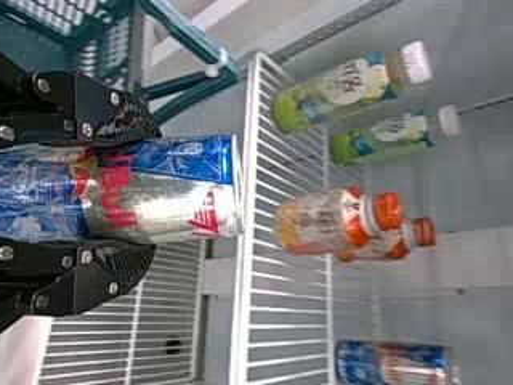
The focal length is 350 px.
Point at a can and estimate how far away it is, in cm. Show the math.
Location: (374, 363)
Edge pixels: (335, 362), (454, 362)
Span in the image = 454 - 335 = 119 px
Physical span ~ 13.4 cm
Depth = focal length * physical span / span in the image = 350 * 13.4 / 119 = 39.4 cm
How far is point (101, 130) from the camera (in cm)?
14.5
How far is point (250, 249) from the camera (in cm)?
36.2
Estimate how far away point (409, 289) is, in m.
0.561
